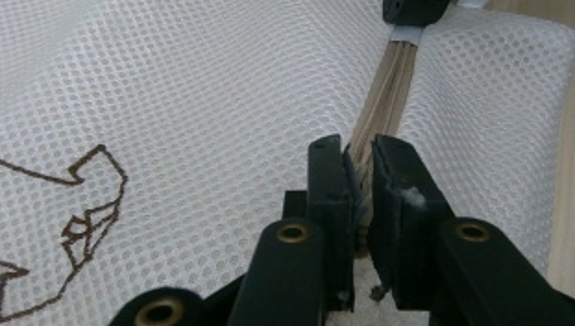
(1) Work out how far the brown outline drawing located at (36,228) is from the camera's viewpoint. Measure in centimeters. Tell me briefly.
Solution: Somewhere near 15.3 cm.
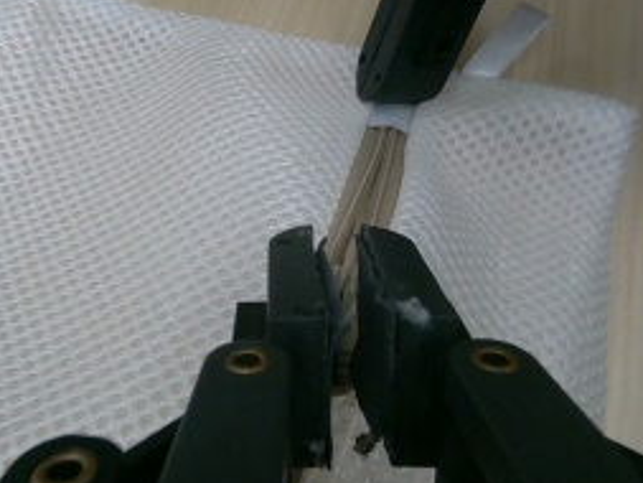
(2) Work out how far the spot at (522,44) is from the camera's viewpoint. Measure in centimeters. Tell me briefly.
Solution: Somewhere near 18.6 cm.
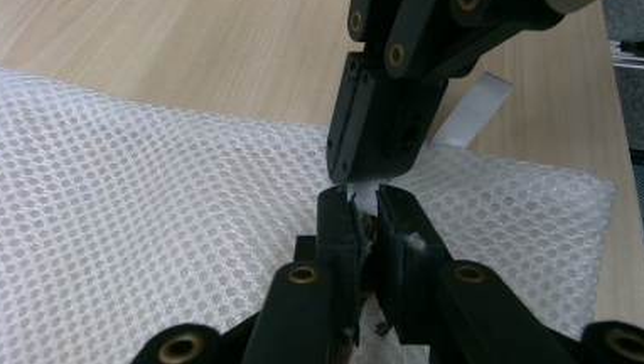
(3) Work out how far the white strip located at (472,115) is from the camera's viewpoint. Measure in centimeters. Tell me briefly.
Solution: Somewhere near 12.3 cm.
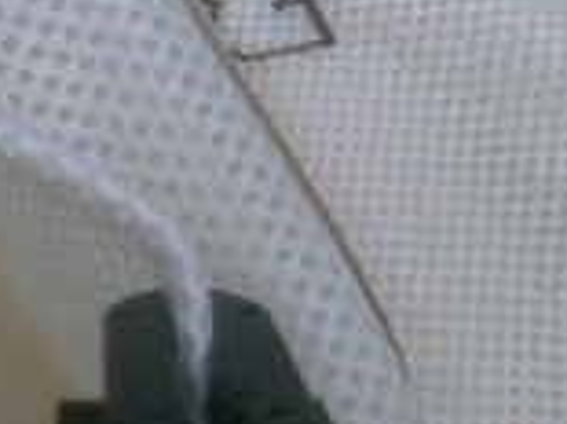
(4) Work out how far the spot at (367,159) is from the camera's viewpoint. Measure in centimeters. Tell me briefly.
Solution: Somewhere near 18.8 cm.
